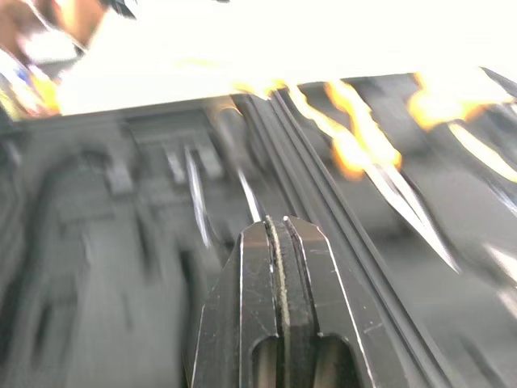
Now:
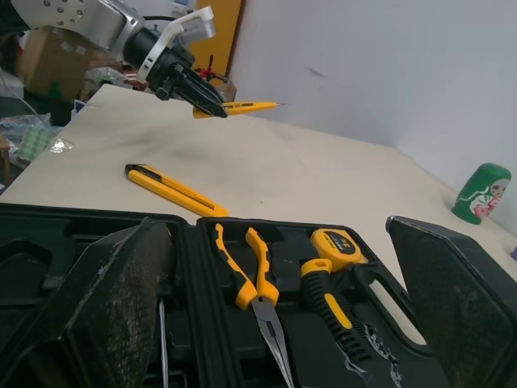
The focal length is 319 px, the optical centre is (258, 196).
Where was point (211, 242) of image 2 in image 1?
[294, 113]
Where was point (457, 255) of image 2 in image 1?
on the gripper
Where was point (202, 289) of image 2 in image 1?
[296, 164]
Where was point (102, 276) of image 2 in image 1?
on the gripper
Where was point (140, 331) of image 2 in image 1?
on the gripper
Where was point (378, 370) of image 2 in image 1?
out of view
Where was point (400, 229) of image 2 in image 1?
on the gripper
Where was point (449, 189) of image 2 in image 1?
out of view
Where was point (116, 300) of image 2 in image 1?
on the gripper
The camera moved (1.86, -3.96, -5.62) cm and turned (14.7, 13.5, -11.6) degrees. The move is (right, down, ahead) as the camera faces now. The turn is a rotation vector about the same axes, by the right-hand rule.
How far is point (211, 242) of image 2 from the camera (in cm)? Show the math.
Same point in image 1: (294, 113)
Lens distortion: small
With the camera's turn undone = (294, 113) rotated by (-14.7, -13.5, 11.6) degrees = (226, 198)
Shift in y = 198 - 242 = -44 px
Pixels from centre = 198 - 196 = 2 px
Depth = (focal length × move down - pixels from centre × move ahead) / shift = (319 × (-3.96) - 2 × (-5.62)) / (-44) = (-1263.24 - (-11.24)) / (-44) = -1252 / (-44) = 28.5 cm
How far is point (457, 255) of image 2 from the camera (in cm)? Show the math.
Same point in image 1: it moves with the camera, so can't triangulate
Depth by eye ≈ 6.7 cm
